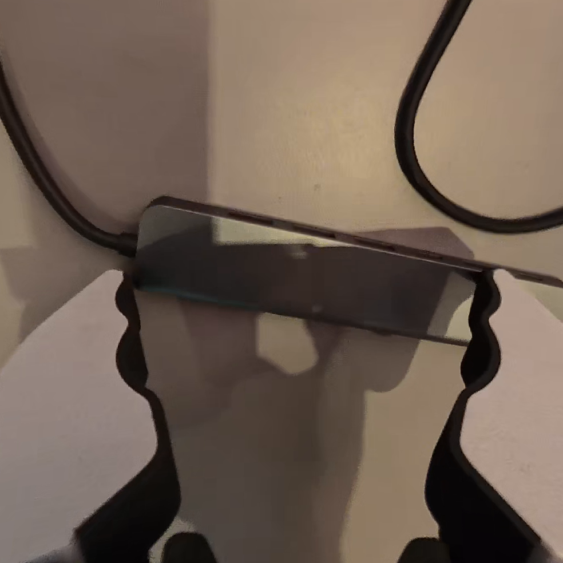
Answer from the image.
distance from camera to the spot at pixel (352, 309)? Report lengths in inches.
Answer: That's 5.5 inches.
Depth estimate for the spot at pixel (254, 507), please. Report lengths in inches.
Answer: Depth: 7.4 inches.
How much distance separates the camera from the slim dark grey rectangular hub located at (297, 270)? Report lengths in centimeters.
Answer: That's 13.5 centimeters.
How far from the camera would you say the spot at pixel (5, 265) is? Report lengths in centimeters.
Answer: The camera is 14.1 centimeters from the spot at pixel (5, 265).
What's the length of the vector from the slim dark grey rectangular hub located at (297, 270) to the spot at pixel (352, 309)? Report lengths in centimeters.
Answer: About 2.1 centimeters, straight-line.
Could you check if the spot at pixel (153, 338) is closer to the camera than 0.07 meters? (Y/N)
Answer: N
